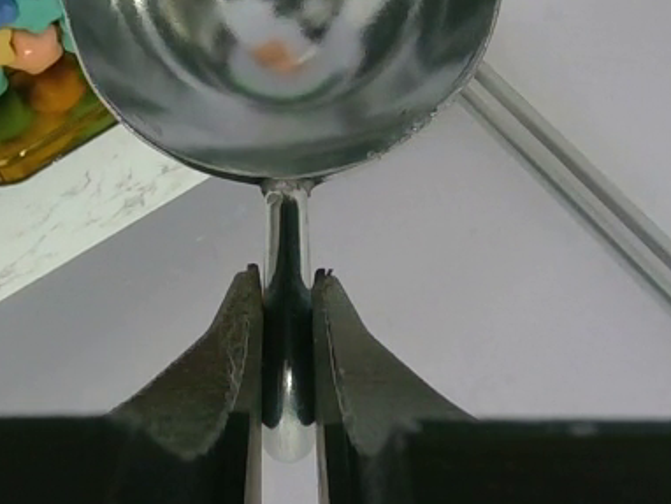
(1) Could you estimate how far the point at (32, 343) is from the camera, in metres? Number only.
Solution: 0.472
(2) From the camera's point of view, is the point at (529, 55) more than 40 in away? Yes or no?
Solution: No
